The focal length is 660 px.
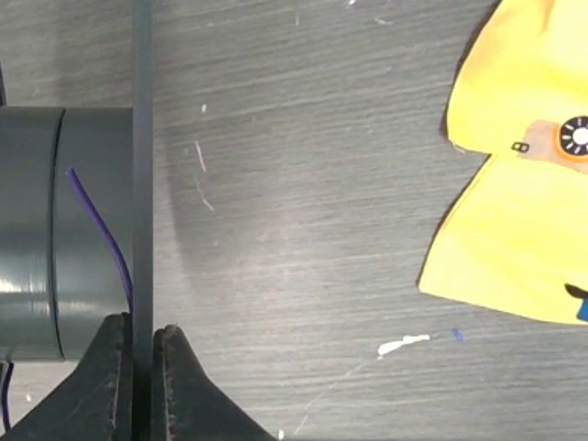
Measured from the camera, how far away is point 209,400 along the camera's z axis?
95 mm

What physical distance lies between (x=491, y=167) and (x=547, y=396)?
129mm

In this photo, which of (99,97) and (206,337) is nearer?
(99,97)

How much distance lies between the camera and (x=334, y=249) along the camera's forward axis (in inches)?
14.21

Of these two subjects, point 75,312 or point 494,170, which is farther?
point 494,170

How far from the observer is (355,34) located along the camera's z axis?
13.24 inches

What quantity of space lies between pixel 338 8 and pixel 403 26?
0.105ft

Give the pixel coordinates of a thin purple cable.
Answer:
(99, 223)

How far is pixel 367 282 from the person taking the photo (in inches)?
14.34

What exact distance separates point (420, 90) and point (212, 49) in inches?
4.10

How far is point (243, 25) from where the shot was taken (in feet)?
1.102

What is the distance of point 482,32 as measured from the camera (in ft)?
1.081

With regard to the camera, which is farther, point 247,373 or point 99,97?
point 247,373

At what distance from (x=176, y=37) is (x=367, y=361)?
0.665 feet

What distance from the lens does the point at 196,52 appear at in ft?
1.112

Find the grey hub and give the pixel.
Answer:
[9, 237]

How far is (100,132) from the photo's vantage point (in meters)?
0.166

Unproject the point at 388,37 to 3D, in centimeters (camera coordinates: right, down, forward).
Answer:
(4.3, -8.8, 33.7)

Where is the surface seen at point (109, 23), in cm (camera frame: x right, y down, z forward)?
(-9.6, -10.3, 33.5)
